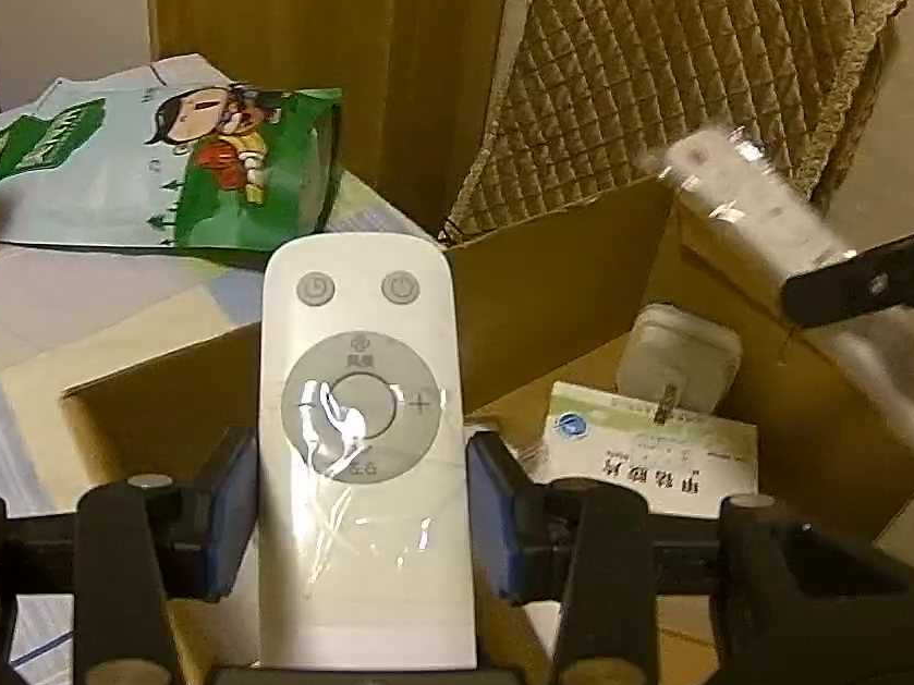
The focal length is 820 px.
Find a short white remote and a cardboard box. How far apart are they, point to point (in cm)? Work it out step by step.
Short white remote: at (364, 511), depth ≈ 13.7 cm
Cardboard box: at (551, 290), depth ≈ 40.8 cm
Difference across the image ≈ 9.8 cm
Depth difference = 40.8 − 13.7 = 27.1 cm
Distance = √(difference across the image² + depth difference²) = √(9.8² + 27.1²) = 28.8 cm
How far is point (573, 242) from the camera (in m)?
0.39
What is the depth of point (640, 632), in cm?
6.5
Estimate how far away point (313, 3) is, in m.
0.83
